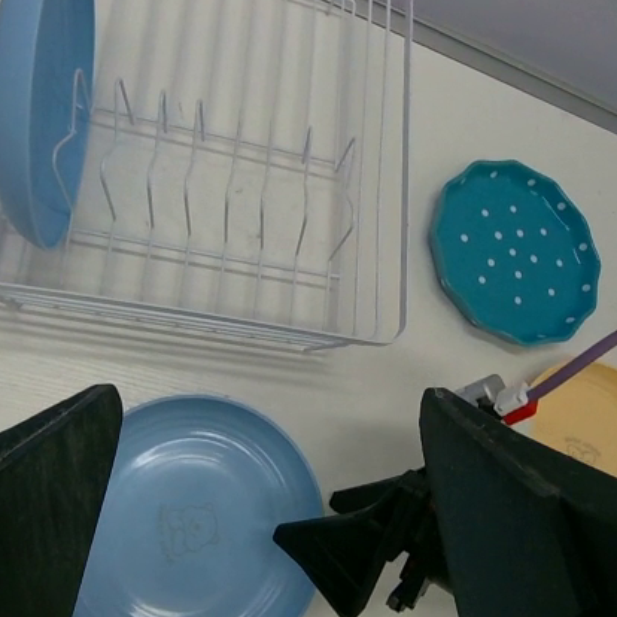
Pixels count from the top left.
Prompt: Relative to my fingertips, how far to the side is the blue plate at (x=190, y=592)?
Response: Left: 69 mm

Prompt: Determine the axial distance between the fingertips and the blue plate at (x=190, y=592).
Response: 38 mm

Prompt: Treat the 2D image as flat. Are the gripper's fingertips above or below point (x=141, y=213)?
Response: Below

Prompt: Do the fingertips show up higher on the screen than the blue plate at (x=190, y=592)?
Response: Yes

